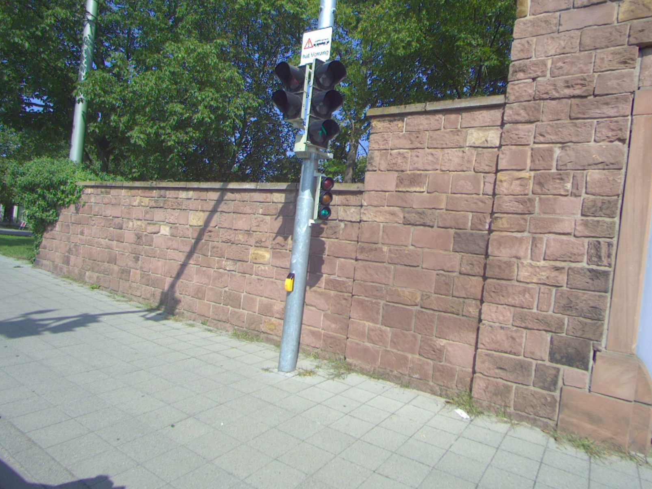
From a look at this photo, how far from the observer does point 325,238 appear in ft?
16.6

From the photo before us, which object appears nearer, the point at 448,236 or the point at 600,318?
the point at 600,318

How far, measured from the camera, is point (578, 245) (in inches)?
133

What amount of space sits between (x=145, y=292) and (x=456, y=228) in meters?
5.59

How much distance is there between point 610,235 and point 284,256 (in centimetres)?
364

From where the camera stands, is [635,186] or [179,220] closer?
[635,186]

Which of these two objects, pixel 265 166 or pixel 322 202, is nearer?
pixel 322 202

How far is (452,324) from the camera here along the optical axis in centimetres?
396

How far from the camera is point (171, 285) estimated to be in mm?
6791

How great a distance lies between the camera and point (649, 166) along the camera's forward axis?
3185 mm

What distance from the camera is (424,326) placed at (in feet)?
13.6

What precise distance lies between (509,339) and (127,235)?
6799 mm

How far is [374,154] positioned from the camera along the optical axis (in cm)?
463

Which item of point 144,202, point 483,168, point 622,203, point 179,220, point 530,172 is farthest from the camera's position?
point 144,202

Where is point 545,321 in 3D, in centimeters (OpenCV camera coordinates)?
(196, 66, 348)

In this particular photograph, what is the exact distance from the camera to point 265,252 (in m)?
5.66

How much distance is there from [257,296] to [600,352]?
406cm

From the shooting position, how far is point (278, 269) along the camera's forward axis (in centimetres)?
548

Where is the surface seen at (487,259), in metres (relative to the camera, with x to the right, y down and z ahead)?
(1.59, 0.14, 3.85)

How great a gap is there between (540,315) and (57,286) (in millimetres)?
8241

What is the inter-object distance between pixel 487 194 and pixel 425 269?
0.96m

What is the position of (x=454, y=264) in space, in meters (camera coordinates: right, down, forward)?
(1.31, 0.19, 4.01)

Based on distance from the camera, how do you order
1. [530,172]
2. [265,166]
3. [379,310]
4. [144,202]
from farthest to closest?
[265,166] → [144,202] → [379,310] → [530,172]
